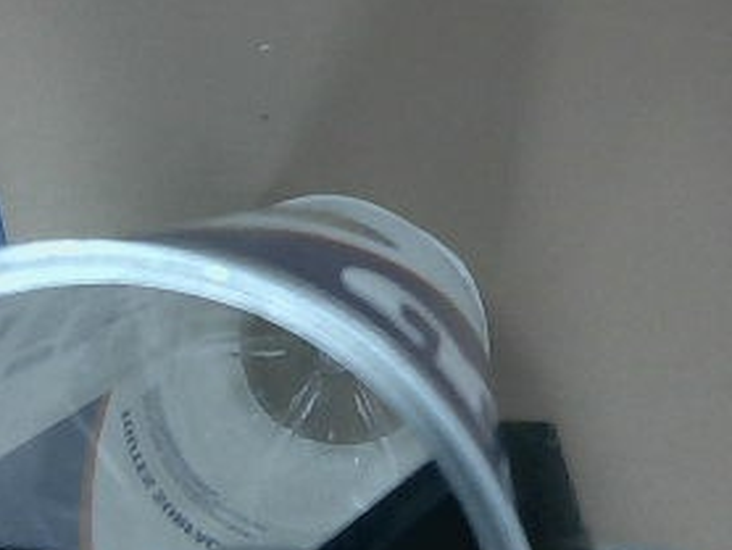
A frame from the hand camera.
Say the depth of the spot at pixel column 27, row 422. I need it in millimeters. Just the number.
200
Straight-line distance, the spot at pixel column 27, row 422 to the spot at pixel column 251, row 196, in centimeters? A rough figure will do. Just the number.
13
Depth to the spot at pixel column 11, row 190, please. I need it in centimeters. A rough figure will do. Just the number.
32
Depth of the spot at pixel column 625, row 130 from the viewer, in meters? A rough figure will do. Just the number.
0.32
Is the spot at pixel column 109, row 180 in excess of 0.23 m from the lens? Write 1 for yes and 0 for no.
1
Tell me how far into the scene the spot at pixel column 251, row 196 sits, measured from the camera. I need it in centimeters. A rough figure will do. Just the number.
32
